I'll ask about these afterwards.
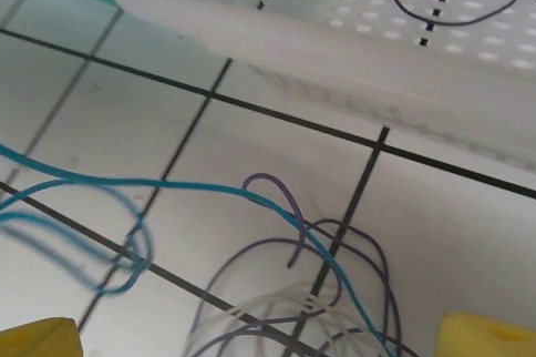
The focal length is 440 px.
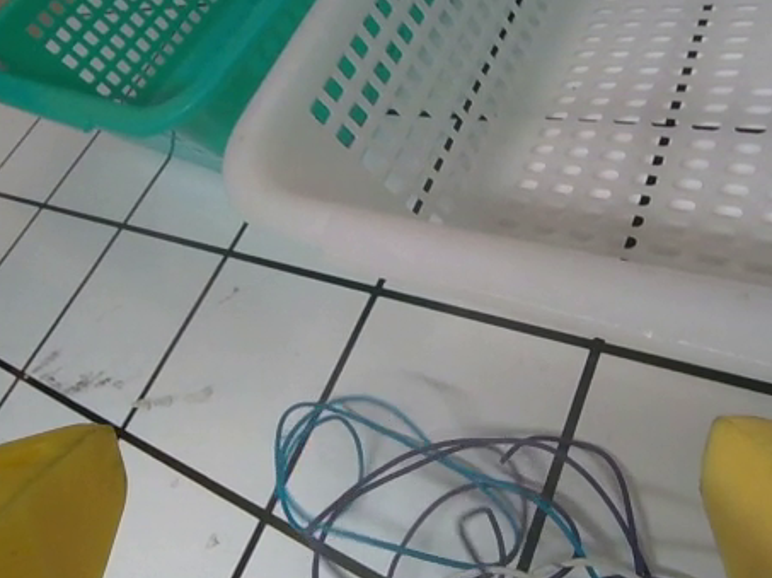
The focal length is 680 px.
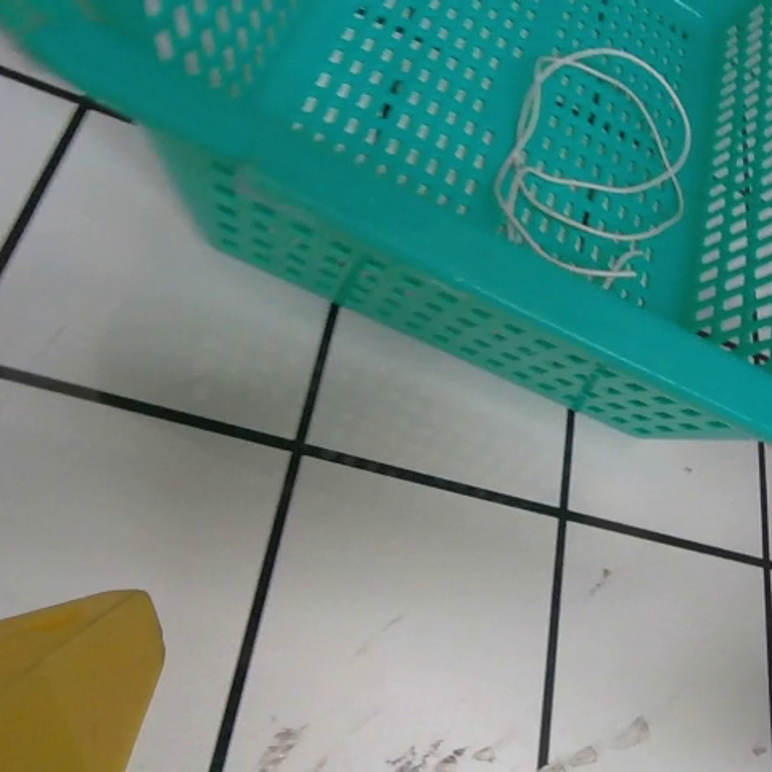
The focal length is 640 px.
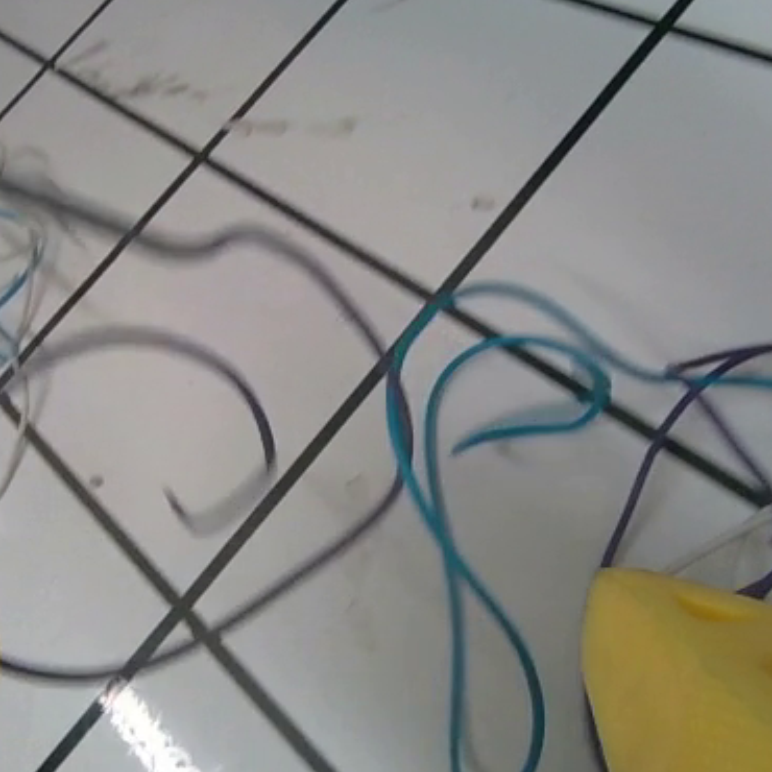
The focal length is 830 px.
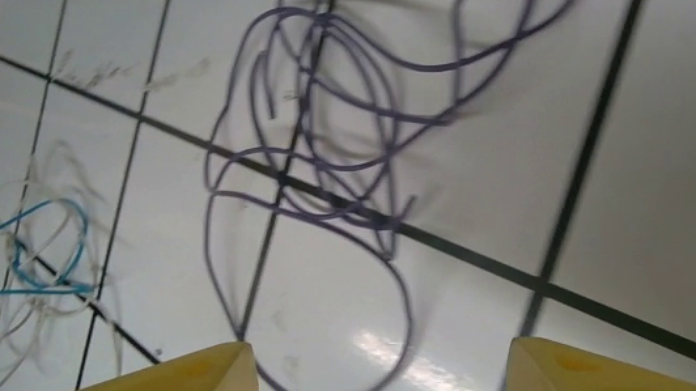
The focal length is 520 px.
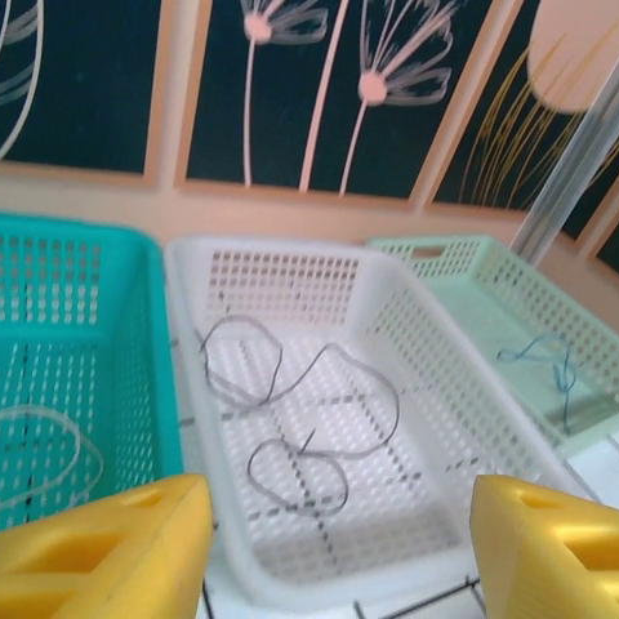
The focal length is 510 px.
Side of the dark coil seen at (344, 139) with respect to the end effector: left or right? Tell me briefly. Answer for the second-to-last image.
left
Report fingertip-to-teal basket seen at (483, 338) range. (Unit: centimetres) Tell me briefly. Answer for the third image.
About 11.8 cm.
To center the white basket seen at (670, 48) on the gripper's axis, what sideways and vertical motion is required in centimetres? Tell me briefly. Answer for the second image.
Roughly 11.8 cm right and 0.3 cm up.
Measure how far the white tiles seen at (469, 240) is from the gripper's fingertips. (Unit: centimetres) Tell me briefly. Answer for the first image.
About 13.0 cm from the white tiles seen at (469, 240).
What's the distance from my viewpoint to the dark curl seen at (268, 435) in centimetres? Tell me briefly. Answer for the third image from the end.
Looks like 21.5 cm.
